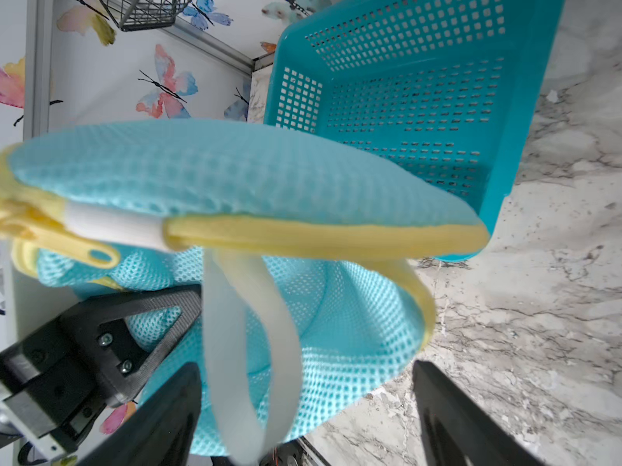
[INFO] camera range to the spot at (441,312): 34.4 centimetres
[INFO] the spot at (339,110) camera distance: 45.6 centimetres
[INFO] the spot at (556,435) observed depth: 27.2 centimetres
